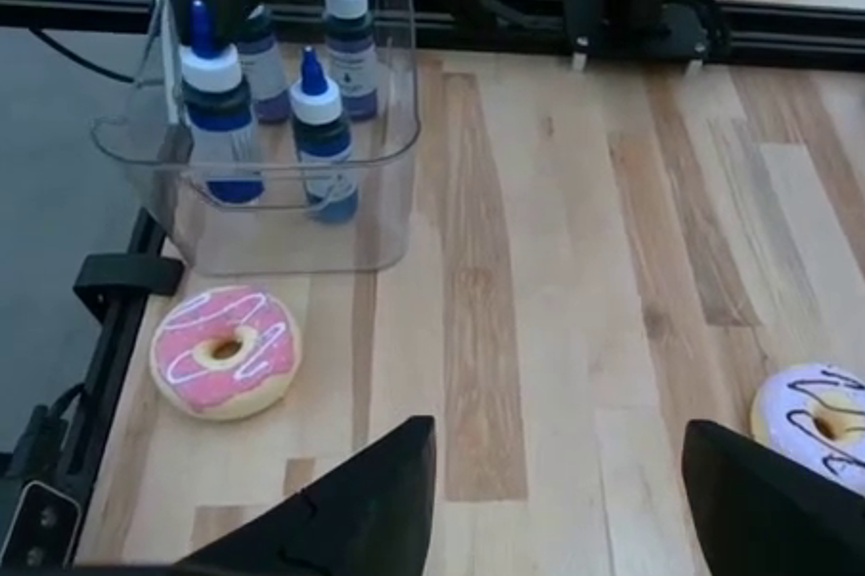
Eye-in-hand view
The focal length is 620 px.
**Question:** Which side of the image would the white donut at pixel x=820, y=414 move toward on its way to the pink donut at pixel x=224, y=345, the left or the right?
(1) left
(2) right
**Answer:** (1) left

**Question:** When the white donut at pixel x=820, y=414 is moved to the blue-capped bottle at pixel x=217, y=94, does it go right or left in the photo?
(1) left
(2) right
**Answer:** (1) left

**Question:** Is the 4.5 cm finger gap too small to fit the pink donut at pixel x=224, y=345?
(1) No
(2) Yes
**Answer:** (2) Yes

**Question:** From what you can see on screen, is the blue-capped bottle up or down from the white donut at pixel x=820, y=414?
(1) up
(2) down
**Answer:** (1) up

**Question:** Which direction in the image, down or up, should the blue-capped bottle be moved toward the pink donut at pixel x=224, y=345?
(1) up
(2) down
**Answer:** (2) down

